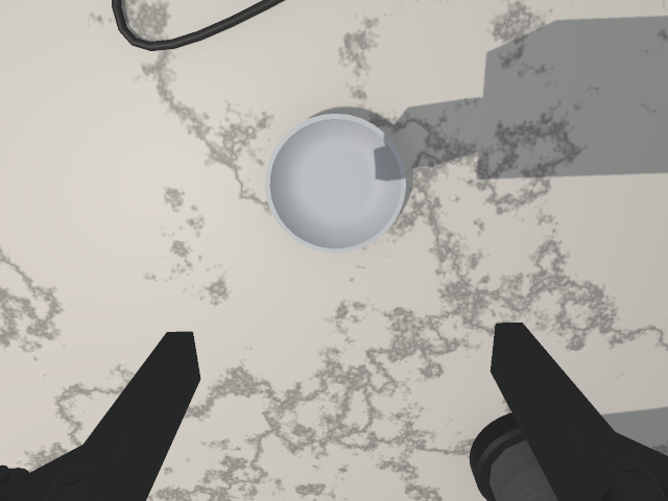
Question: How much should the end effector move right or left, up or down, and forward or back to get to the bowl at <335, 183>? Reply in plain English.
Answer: It needs 0.1 in left, 0.6 in up and 6.7 in forward.

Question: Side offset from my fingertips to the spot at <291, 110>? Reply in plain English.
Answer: Close to 1.2 in left.

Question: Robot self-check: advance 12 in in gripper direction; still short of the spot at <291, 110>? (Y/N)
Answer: N.

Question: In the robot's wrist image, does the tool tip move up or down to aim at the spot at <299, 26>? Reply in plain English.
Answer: It's up.

